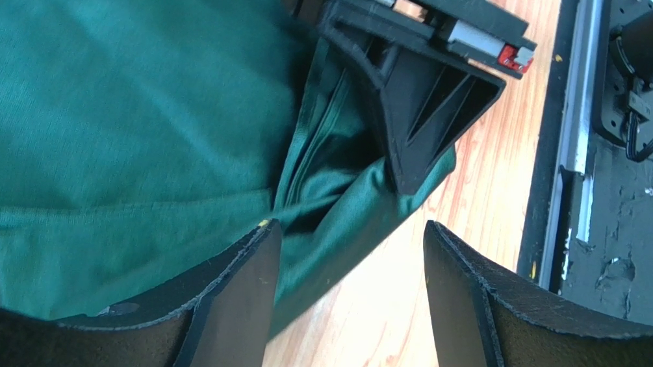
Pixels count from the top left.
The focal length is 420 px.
- the surface at (274, 36) distance from viewpoint: 0.26 metres
- the surface at (272, 44) distance from viewpoint: 0.25 metres
- the napkin at (108, 118) distance from viewpoint: 0.21 metres
- the surface at (11, 231) distance from viewpoint: 0.18 metres
- the surface at (520, 114) distance from viewpoint: 0.32 metres
